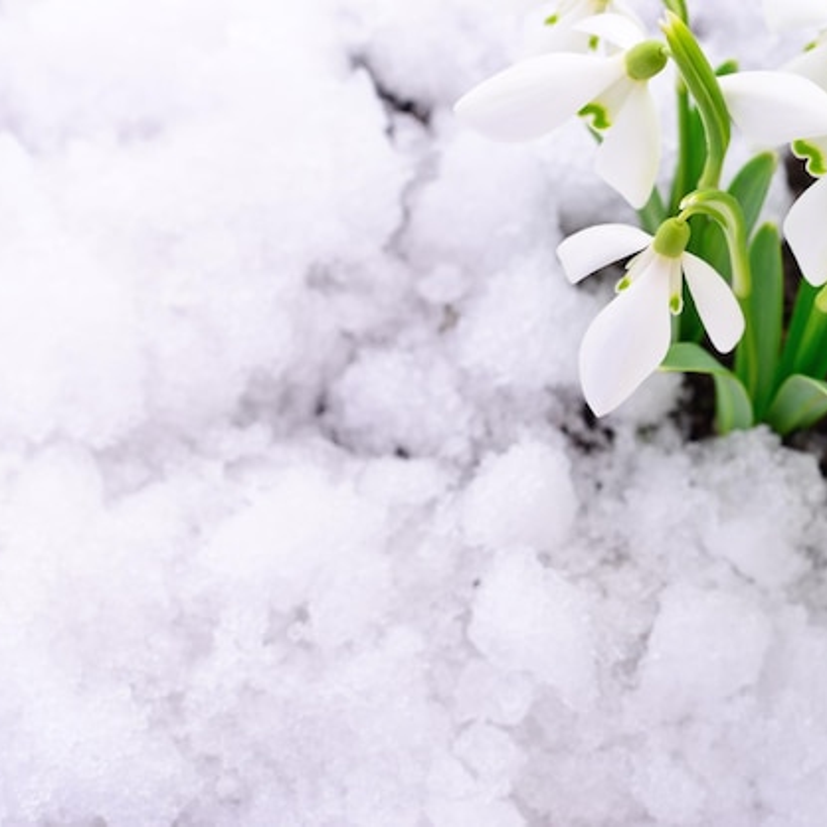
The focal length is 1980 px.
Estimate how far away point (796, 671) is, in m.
0.326
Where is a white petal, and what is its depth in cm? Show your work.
Position in the image: (537, 93)
Endpoints: (461, 119), (622, 64)
Span in the image = √((622 - 461)² + (119 - 64)²) = 170 px
Real span ≈ 2.2 cm
Depth = focal length · real span / span in the image = 1980 · 2.2 / 170 = 25.6 cm
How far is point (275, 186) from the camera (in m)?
0.368
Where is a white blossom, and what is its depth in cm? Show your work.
Position in the image: (586, 95)
Endpoints: (471, 90), (655, 113)
Span in the image = √((655 - 471)² + (113 - 90)²) = 185 px
Real span ≈ 2.4 cm
Depth = focal length · real span / span in the image = 1980 · 2.4 / 185 = 25.7 cm
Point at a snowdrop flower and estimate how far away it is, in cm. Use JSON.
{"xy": [820, 147], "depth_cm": 25.6}
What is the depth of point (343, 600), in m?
0.327
